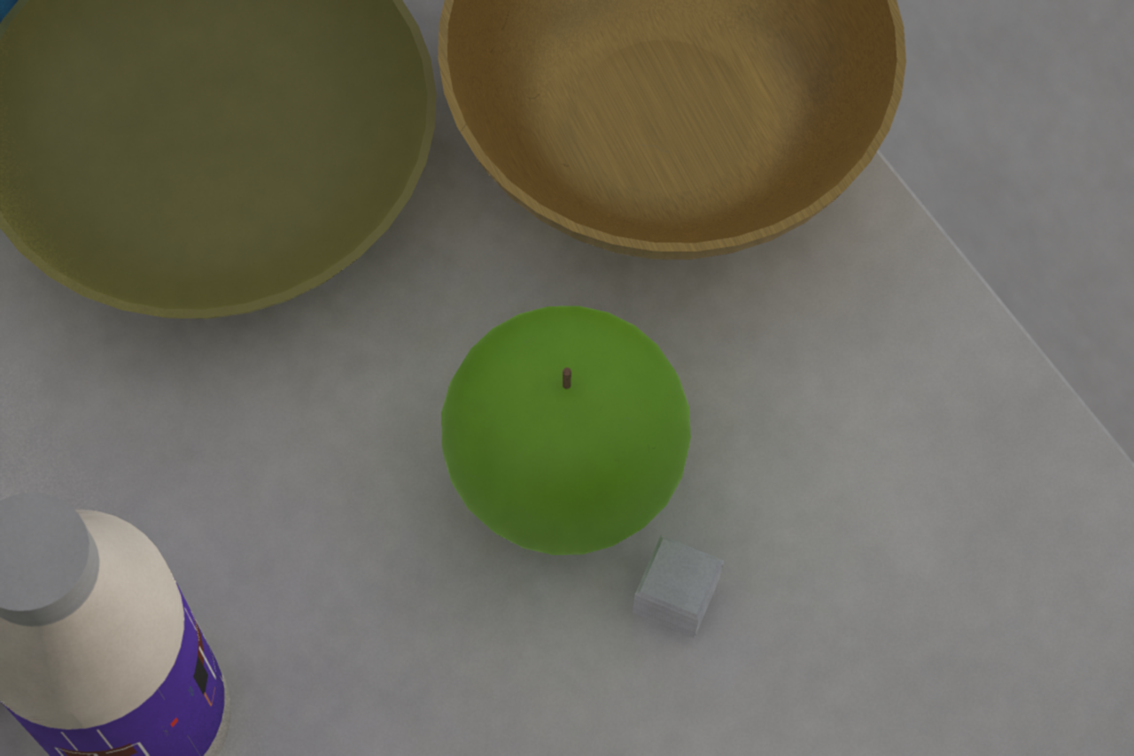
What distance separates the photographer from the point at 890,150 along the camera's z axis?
123.5 centimetres

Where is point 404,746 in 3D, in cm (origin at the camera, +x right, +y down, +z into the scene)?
(-5.0, 11.3, 66.1)

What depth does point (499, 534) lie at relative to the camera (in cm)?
65.5

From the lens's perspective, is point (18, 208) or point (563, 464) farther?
point (18, 208)

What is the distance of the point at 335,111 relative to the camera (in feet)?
2.44

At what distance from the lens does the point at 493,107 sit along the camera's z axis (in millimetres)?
725

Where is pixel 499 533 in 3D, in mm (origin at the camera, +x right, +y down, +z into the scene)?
(-21, 47, 655)

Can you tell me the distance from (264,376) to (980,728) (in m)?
0.26

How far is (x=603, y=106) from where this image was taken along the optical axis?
0.75 meters

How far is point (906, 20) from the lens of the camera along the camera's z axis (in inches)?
44.59

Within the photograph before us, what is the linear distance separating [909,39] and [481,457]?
58.2 centimetres

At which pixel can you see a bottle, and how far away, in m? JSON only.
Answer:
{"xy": [101, 638], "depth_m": 0.541}

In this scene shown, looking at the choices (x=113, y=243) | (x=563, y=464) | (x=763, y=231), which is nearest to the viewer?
(x=563, y=464)

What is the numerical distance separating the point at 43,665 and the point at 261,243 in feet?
0.72

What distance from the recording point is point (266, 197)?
2.396ft

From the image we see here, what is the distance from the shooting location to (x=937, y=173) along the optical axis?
3.927ft

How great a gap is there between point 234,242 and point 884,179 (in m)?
0.22

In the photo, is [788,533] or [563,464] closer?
[563,464]
